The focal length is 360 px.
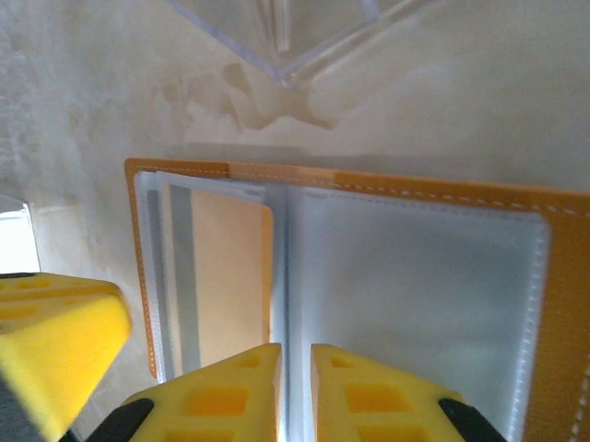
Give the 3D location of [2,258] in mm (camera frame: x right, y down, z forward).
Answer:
(-221, 25, 271)

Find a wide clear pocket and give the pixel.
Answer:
[415, 304]

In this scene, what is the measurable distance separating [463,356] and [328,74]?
7.6 centimetres

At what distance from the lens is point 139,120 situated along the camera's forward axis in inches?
6.06

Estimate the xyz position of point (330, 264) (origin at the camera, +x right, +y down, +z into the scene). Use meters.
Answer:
(0.009, 0.011, 0.097)

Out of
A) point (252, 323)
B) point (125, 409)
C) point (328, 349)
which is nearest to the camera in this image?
point (125, 409)

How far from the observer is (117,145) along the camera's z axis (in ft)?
0.560

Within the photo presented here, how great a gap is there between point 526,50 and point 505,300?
0.048 m

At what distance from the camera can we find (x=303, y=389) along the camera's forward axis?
0.112m

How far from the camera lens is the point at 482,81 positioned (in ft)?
0.233

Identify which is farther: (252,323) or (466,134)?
(252,323)

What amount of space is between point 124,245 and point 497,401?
172 millimetres

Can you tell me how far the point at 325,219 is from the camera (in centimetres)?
9.5

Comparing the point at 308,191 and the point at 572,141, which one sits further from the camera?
the point at 308,191

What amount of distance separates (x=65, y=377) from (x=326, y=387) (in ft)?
0.250

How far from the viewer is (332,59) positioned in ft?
0.297

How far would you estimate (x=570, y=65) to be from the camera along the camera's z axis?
0.062 metres

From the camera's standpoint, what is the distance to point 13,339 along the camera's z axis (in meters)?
0.088
